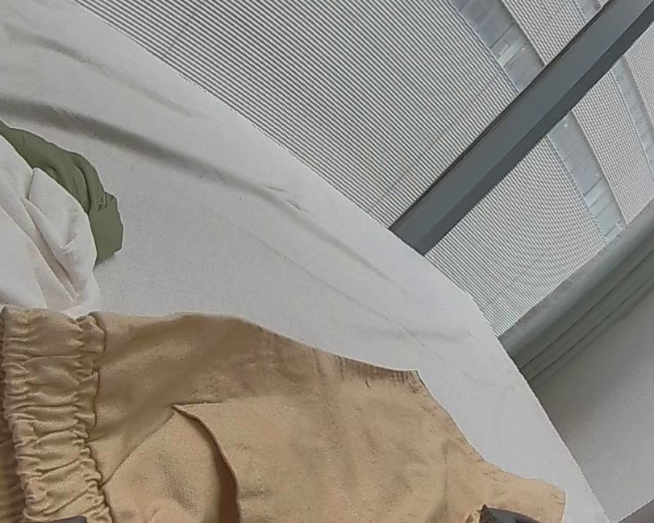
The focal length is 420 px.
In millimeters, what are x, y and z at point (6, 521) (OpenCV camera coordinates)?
(-86, 69, 78)

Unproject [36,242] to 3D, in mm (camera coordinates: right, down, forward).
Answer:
(-142, -12, 177)

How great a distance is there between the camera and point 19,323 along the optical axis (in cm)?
9.6

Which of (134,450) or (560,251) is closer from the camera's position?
(134,450)

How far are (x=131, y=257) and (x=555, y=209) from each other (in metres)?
1.62

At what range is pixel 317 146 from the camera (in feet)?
4.18

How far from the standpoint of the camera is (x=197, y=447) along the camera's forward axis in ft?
0.47

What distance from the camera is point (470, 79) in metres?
1.29

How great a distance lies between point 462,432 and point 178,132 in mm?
553

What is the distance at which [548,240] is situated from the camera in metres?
1.59

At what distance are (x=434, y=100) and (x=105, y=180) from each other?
1199mm

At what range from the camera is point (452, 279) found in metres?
1.59

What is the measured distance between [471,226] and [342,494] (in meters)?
1.37

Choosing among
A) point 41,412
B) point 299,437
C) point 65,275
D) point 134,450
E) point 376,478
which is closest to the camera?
point 41,412

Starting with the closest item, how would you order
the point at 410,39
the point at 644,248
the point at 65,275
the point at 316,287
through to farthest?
1. the point at 65,275
2. the point at 316,287
3. the point at 410,39
4. the point at 644,248

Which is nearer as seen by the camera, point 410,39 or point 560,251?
point 410,39

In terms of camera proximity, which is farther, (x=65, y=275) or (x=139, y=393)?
(x=65, y=275)

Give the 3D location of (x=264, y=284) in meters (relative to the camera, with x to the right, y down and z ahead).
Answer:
(-0.061, 0.021, 0.402)

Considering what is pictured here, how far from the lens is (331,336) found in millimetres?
423

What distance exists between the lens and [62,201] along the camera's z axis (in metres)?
0.21

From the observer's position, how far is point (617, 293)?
167.4cm

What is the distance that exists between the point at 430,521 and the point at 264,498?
0.17 metres

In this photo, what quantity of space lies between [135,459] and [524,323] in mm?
1868
